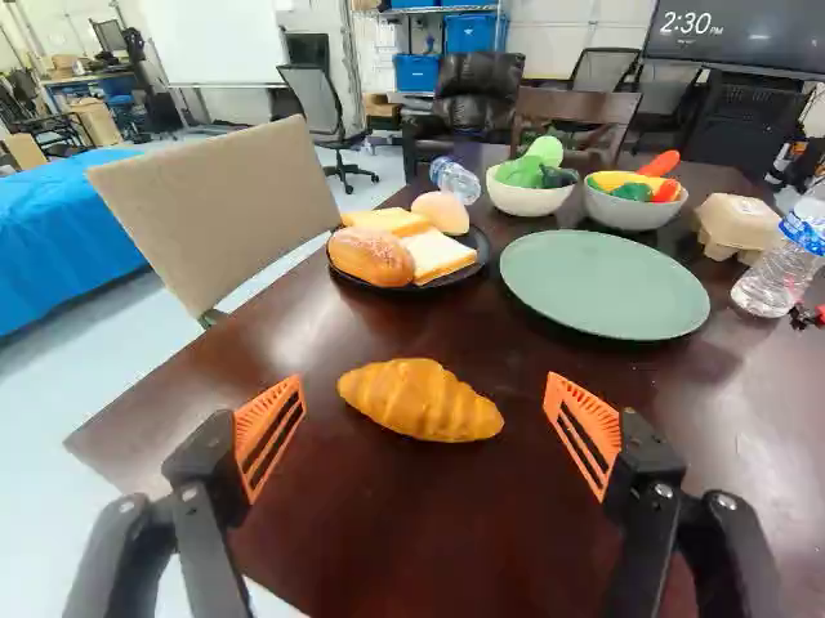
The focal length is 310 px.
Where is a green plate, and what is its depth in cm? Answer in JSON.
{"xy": [602, 283], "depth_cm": 42.6}
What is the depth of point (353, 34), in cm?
290.6
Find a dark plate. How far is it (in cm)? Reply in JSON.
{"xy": [473, 238], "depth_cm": 51.6}
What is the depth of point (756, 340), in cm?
34.5
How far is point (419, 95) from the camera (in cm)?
279.3
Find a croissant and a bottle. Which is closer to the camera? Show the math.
Croissant: pixel (410, 395), depth ≈ 24.3 cm
Bottle: pixel (447, 174), depth ≈ 64.9 cm
Depths: 24.3 < 64.9
Closer: croissant
